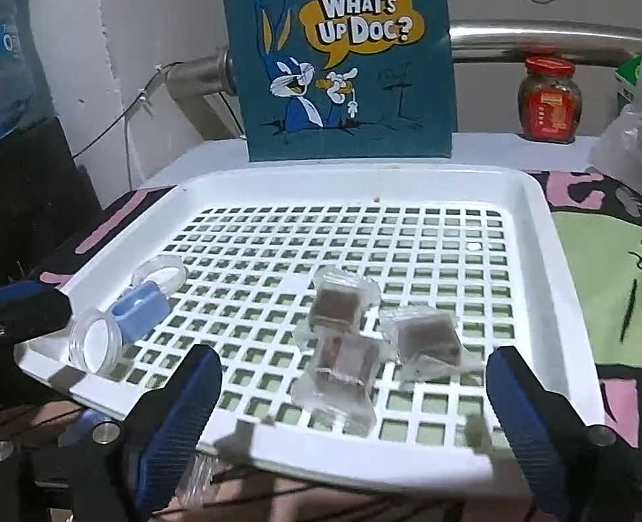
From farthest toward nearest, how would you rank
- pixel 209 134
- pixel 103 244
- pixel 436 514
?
1. pixel 209 134
2. pixel 103 244
3. pixel 436 514

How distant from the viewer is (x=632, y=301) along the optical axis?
7.68 inches

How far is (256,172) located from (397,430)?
271 millimetres

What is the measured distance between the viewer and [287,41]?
0.432 metres

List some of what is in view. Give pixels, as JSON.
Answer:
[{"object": "clear square snack cup", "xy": [339, 383]}]

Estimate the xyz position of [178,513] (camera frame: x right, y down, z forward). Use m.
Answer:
(-0.066, 0.113, 0.150)

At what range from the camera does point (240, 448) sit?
0.448 feet

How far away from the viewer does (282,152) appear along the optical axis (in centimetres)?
50.0

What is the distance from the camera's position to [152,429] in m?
0.079

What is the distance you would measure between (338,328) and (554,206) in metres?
0.225

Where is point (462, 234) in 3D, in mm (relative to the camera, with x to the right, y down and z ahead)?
(99, -18, 274)

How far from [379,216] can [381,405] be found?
0.562 ft

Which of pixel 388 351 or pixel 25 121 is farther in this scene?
pixel 25 121

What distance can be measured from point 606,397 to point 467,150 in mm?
351

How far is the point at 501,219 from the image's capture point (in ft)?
0.921

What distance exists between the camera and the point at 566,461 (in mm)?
64

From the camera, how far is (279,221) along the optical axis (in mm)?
332

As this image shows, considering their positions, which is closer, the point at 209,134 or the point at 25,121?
the point at 25,121
